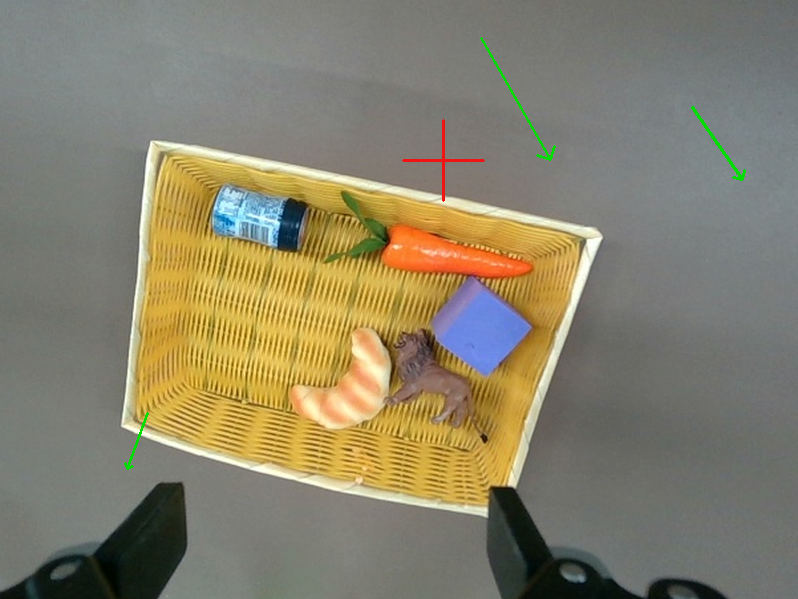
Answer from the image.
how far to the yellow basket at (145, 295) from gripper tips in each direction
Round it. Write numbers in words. left twenty centimetres, up four centimetres, forward thirty-one centimetres
